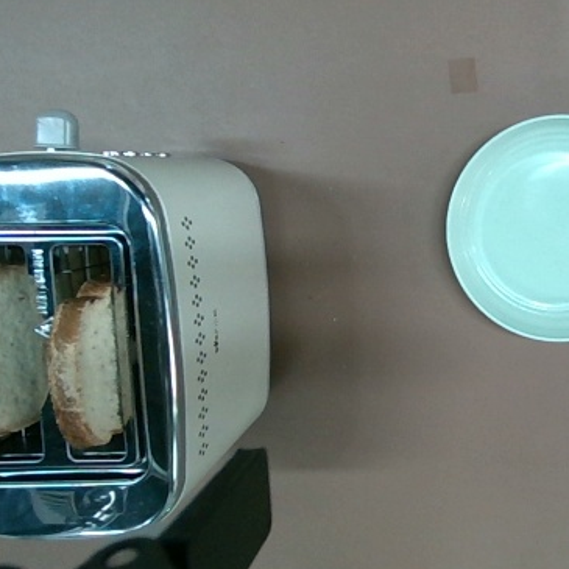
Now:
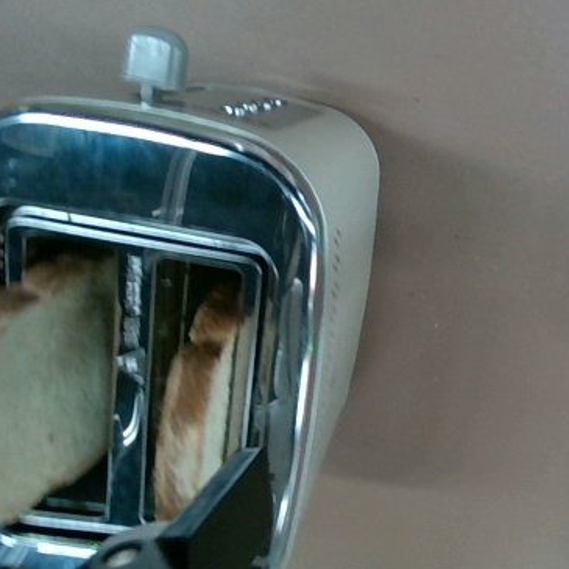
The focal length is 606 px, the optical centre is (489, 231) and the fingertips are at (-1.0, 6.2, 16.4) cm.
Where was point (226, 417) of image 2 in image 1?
[113, 353]
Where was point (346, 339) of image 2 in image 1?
[243, 323]
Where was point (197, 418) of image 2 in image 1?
[73, 338]
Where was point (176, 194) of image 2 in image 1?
[56, 200]
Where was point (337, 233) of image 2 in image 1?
[186, 220]
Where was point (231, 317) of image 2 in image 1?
[108, 282]
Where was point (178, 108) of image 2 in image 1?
[64, 153]
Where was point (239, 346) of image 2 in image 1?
[115, 301]
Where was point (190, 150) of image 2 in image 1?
[62, 170]
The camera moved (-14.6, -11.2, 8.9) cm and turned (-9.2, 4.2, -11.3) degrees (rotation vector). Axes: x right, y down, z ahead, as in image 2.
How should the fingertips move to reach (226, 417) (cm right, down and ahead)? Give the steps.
Same point in image 1: (113, 353)
Lens distortion: small
With the camera's turn undone = (113, 353) rotated by (9.2, -4.2, 11.3) degrees = (45, 175)
Shift in y = 175 − 417 = -242 px
Pixels from centre = 175 − 231 = -56 px
Depth = (focal length × move down − pixels from centre × move ahead) / shift = (606 × (-11.2) − (-56) × 8.9) / (-242) = (-6787.2 − (-498.4)) / (-242) = -6288.8 / (-242) = 26.0 cm
Right of the camera ≈ -11.4 cm
Down from the camera ≈ 8.1 cm
Offset = (right, down, depth) − fingertips = (-11.4, 8.1, 26.0) − (-1.0, 6.2, 16.4) = (-10.4, 1.9, 9.6) cm
Would closing now pinch that exact spot? no
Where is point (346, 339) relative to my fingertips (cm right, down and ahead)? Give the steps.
Same point in image 1: (243, 323)
Lens distortion: small
With the camera's turn undone = (243, 323) rotated by (9.2, -4.2, 11.3) degrees = (187, 171)
Shift in y = 171 − 339 = -168 px
Pixels from centre = 171 − 231 = -60 px
Depth = (focal length × move down − pixels from centre × move ahead) / shift = (606 × (-11.2) − (-60) × 8.9) / (-168) = (-6787.2 − (-534)) / (-168) = -6253.2 / (-168) = 37.2 cm
Right of the camera = (x − centre x) × depth / focal length = (346 − 489) × 37.2 / 606 = -8.8 cm
Down from the camera = (y − centre y) × depth / focal length = (339 − 231) × 37.2 / 606 = 6.6 cm
Offset = (right, down, depth) − fingertips = (-8.8, 6.6, 37.2) − (-1.0, 6.2, 16.4) = (-7.8, 0.4, 20.8) cm
Would closing now pinch that exact spot? no
